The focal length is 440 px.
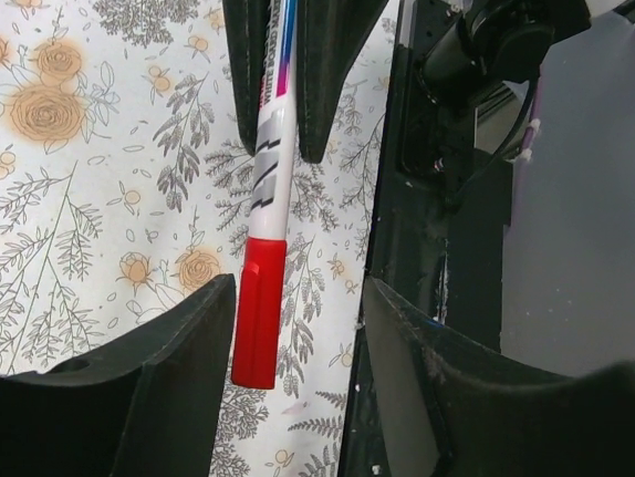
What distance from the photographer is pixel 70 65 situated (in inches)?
11.22

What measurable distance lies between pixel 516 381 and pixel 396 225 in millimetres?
287

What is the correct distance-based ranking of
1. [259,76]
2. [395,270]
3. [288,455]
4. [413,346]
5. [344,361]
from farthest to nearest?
[395,270] > [344,361] > [288,455] > [259,76] > [413,346]

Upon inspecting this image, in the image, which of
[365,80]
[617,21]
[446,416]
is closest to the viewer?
[446,416]

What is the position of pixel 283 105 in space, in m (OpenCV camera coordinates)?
(-0.008, -0.033, 0.106)

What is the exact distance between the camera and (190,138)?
0.301 metres

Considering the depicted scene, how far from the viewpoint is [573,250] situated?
403 mm

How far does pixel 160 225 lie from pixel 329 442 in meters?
0.176

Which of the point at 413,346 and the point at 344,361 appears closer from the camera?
the point at 413,346

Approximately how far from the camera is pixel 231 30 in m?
0.105

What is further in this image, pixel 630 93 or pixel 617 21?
pixel 617 21

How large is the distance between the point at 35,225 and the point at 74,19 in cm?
15.3

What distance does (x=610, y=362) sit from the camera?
0.381 m

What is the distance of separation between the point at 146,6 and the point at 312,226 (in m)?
0.208

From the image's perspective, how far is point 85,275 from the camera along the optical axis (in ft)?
0.832

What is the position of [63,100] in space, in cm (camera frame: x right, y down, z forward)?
(-16.7, -9.1, 27.7)

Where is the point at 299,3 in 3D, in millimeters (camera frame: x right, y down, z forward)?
(-4, -56, 102)

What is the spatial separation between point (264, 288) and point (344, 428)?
21.0cm

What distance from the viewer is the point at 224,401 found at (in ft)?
0.860

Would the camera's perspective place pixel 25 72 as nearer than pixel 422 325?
No

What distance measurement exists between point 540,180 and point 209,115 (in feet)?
1.010

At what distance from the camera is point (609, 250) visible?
16.52 inches

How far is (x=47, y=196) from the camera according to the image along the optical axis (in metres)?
0.258
